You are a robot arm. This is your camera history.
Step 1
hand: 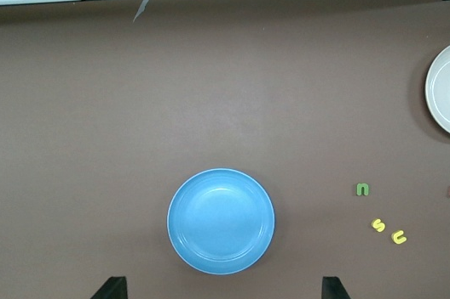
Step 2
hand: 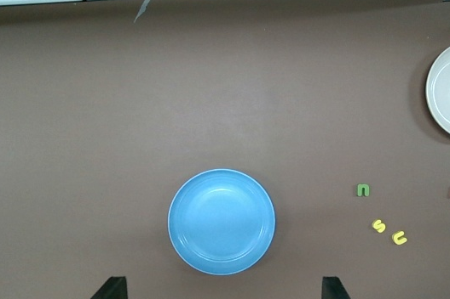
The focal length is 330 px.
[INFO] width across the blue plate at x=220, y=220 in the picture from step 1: 20 cm
